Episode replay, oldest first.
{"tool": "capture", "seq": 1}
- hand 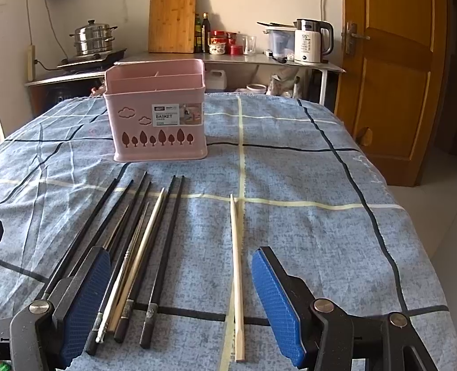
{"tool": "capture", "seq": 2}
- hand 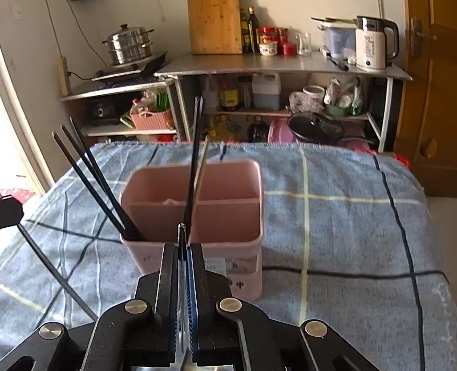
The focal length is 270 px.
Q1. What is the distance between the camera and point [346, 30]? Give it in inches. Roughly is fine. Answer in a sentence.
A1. That's 43 inches.

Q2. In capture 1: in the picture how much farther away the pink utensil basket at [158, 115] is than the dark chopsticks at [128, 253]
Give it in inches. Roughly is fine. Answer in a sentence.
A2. Depth difference is 5 inches.

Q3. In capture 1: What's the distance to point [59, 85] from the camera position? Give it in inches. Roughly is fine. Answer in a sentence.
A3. Its depth is about 56 inches.

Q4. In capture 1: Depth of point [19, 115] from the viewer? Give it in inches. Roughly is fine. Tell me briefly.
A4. About 50 inches from the camera.

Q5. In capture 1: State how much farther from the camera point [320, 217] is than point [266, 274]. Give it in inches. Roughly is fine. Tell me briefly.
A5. About 8 inches further away.

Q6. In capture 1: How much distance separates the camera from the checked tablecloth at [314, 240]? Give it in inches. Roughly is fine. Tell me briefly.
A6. Close to 11 inches.

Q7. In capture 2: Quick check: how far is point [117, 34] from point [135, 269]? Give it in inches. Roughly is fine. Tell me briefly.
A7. About 53 inches.

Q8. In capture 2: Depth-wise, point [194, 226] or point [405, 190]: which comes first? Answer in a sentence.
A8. Point [194, 226] is closest.

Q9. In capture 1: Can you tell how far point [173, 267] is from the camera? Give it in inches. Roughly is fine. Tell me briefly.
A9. Looks like 9 inches.

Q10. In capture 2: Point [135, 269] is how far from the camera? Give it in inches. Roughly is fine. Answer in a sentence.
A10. I'd estimate 14 inches.

